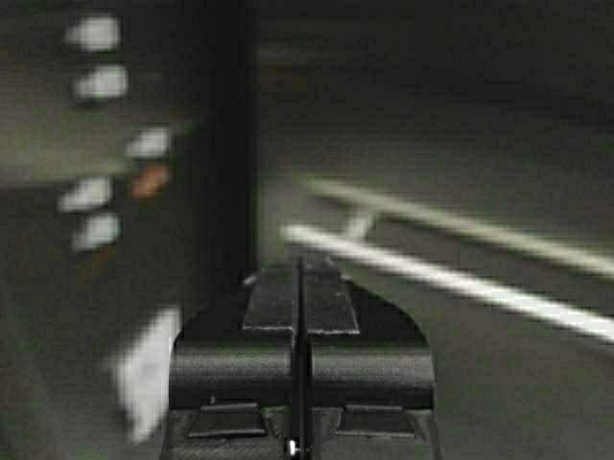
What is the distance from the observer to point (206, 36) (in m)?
0.55

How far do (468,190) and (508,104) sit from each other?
76mm

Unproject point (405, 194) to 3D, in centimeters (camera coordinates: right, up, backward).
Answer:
(8.4, 4.8, -55.6)

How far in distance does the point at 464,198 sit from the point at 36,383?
375 millimetres

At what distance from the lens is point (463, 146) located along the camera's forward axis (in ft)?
1.73

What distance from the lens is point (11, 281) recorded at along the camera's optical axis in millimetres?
429

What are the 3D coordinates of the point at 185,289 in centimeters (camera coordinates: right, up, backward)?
(-12.6, -4.2, -65.7)

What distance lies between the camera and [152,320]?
2.012ft

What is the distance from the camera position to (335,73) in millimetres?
540

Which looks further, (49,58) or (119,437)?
(119,437)

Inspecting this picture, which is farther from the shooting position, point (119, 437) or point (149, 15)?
point (119, 437)

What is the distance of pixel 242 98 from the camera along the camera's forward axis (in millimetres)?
596

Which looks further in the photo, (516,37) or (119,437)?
(119,437)

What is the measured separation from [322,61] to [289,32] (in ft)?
0.12

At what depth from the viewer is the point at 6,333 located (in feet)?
1.49

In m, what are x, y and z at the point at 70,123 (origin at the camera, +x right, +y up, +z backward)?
(-0.159, 0.084, -0.426)

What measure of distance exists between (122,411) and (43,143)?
31.5 centimetres

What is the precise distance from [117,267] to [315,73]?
23.6 cm

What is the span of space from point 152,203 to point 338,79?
19.1cm

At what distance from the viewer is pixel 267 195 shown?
0.66 metres

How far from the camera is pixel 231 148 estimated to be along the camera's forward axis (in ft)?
2.11
